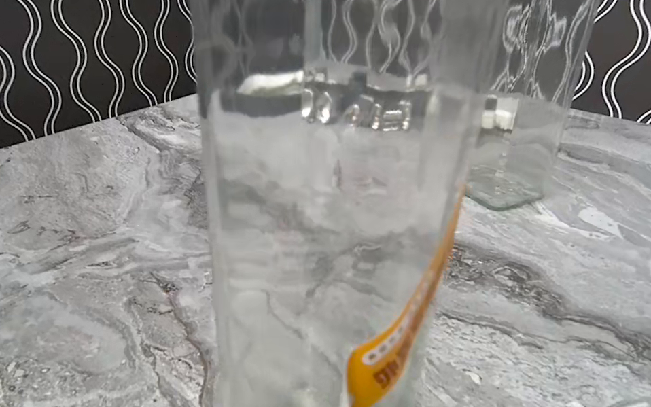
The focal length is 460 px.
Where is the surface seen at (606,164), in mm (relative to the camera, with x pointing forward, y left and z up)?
(409, -235, 29)

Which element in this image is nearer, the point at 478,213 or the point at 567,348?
the point at 567,348

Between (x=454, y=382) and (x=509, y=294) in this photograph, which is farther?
(x=509, y=294)

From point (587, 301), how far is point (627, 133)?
0.279 meters

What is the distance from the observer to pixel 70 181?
0.372 m

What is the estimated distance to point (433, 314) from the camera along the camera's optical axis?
24.6 cm

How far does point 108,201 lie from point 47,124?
0.262m

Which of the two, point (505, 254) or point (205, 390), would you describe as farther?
point (505, 254)

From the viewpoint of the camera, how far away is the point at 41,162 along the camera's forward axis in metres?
0.403

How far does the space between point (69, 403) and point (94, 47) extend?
0.471m

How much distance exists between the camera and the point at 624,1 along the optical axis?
20.30 inches

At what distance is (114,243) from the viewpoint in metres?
0.295

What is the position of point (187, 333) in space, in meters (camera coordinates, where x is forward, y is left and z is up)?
(0.228, 0.072, -0.063)

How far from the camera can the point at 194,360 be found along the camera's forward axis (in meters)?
0.213

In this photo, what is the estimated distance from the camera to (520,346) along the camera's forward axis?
0.229m

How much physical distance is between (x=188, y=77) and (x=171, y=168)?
302mm

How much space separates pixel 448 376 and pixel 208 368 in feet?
0.366

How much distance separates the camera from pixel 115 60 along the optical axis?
57.0 centimetres

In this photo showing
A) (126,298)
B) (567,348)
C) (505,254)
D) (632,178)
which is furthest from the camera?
(632,178)

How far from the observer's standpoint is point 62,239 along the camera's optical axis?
0.298 meters

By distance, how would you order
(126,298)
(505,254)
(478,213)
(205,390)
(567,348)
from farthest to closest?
(478,213) → (505,254) → (126,298) → (567,348) → (205,390)

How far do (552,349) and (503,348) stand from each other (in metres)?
0.023

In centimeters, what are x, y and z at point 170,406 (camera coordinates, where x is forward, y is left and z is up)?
(19.0, 6.9, -8.3)
